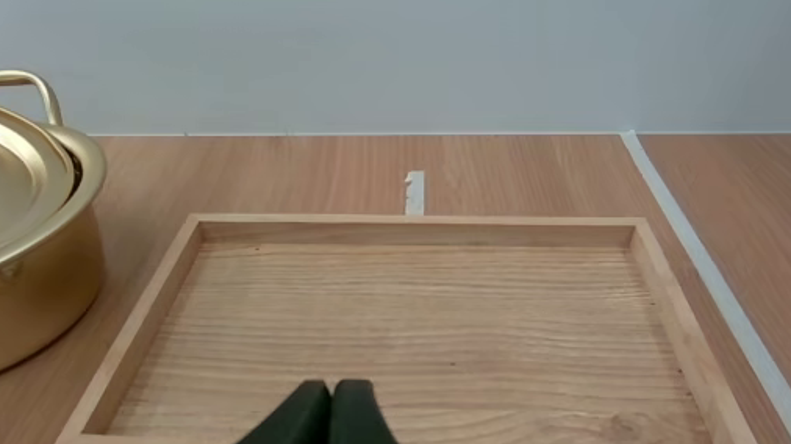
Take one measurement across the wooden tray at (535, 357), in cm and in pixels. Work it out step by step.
Physical size ≈ 26.0 cm
Edge pixels: (110, 351), (718, 365)
Size in the image = √((718 − 110)² + (365 − 351)²) = 608 px
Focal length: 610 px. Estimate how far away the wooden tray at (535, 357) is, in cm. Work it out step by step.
Distance from the camera = focal length × physical size / size in the image = 610 × 26.0 / 608 = 26.1 cm
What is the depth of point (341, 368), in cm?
27.3
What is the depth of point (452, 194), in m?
0.405
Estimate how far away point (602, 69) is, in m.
0.440
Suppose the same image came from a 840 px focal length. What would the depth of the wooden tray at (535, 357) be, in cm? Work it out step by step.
Distance from the camera = focal length × physical size / size in the image = 840 × 26.0 / 608 = 35.9 cm
